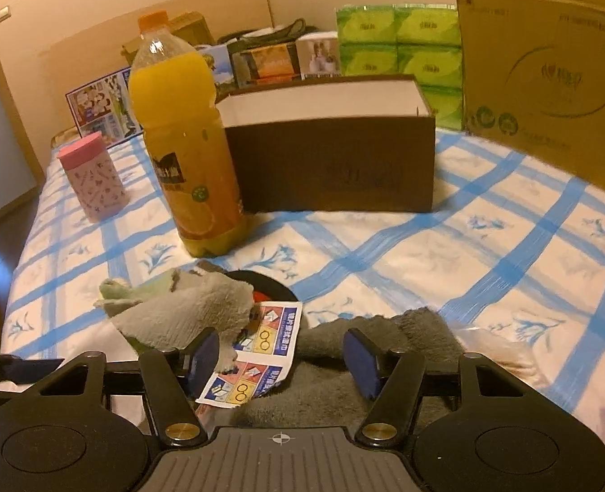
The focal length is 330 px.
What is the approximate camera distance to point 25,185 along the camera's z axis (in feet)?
6.982

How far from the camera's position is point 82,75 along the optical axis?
1.258m

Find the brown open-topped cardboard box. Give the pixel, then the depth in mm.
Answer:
(335, 150), 354 mm

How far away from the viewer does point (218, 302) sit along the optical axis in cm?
22.3

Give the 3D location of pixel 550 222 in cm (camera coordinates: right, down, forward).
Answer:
(30.5, -3.1, 32.9)

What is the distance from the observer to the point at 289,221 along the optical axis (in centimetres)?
40.8

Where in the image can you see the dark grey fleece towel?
(339,374)

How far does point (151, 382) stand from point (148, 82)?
11.52 inches

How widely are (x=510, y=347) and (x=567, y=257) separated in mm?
164

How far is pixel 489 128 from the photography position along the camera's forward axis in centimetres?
51.4

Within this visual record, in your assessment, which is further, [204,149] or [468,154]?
[468,154]

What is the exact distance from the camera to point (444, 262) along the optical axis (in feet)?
1.018

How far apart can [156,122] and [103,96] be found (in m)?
0.757

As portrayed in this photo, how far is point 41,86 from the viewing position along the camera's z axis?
1.193 meters

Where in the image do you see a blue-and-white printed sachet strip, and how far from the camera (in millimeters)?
(254, 352), 229 millimeters

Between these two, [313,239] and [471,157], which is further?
[471,157]

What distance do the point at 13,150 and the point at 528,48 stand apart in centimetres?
318.8

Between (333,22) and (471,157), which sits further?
(333,22)

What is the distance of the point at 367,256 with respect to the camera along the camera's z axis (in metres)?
0.335

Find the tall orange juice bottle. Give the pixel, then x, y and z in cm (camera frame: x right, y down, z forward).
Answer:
(187,158), at (-11.1, -8.6, 30.8)

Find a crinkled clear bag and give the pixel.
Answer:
(493, 342)

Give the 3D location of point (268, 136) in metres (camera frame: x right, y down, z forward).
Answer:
(-0.037, -0.122, 0.359)
